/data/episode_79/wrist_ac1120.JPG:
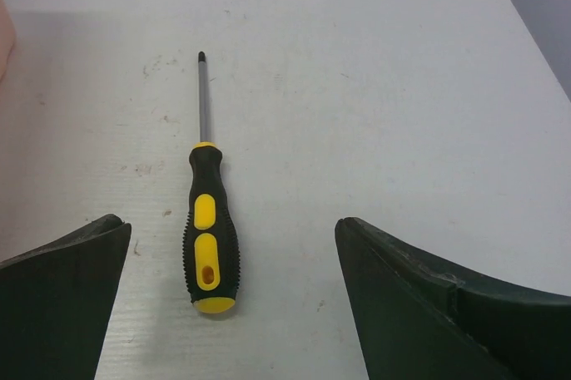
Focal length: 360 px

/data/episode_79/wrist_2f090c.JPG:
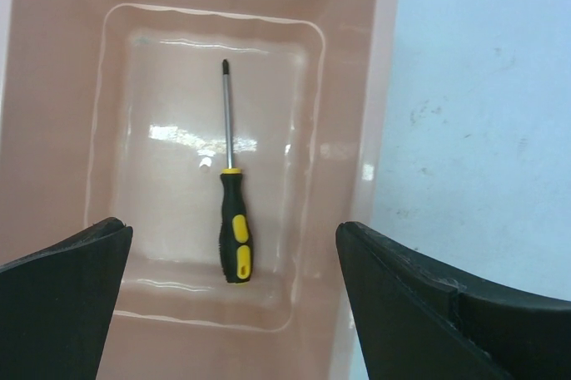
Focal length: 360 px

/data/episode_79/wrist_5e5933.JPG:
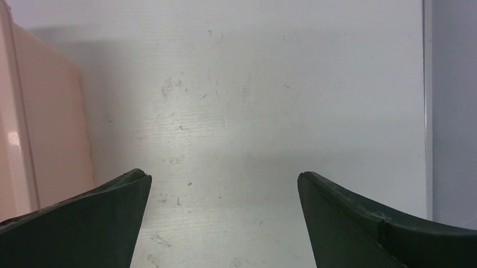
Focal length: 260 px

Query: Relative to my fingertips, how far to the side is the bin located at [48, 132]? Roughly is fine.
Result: left: 16 centimeters
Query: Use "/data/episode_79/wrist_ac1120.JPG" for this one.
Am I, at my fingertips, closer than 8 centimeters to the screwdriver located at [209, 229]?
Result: yes
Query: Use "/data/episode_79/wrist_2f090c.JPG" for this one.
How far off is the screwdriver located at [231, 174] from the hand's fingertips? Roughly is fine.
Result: 17 centimeters
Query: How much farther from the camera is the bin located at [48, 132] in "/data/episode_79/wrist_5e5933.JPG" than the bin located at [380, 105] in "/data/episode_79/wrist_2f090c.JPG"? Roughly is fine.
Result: 4 centimeters
